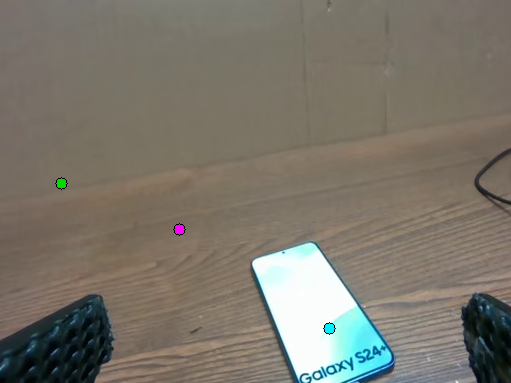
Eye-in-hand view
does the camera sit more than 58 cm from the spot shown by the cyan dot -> no
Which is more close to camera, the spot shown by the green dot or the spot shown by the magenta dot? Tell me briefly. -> That would be the spot shown by the magenta dot.
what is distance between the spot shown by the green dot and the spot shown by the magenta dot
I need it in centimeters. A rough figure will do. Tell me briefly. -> I'd say 29 cm.
